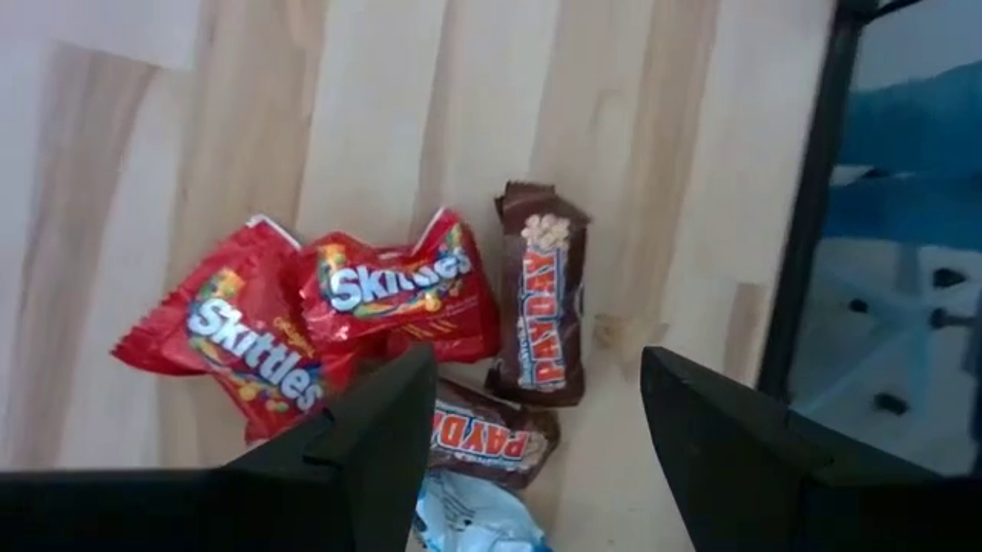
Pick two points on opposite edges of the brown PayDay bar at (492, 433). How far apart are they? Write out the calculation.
Physical span ≈ 3.2 cm
Endpoints: (481, 477), (501, 403)
Apparent span = √((501 − 481)² + (477 − 403)²) = 77 px
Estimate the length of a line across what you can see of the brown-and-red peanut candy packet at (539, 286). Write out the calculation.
Physical span ≈ 9.1 cm
Endpoints: (533, 403), (546, 186)
Apparent span = √((546 − 533)² + (403 − 186)²) = 217 px
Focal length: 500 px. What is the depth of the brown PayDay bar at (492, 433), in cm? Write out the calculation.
Depth = focal length × physical span / apparent span = 500 × 3.2 / 77 = 20.8 cm
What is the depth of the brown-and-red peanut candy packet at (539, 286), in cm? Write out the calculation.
Depth = focal length × physical span / apparent span = 500 × 9.1 / 217 = 21.0 cm
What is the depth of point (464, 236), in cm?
19.5
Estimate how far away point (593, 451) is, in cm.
23.9
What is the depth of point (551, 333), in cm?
20.3
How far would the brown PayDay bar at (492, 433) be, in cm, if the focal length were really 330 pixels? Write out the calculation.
Depth = focal length × physical span / apparent span = 330 × 3.2 / 77 = 13.7 cm
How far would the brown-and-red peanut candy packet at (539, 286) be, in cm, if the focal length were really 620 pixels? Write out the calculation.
Depth = focal length × physical span / apparent span = 620 × 9.1 / 217 = 26.0 cm
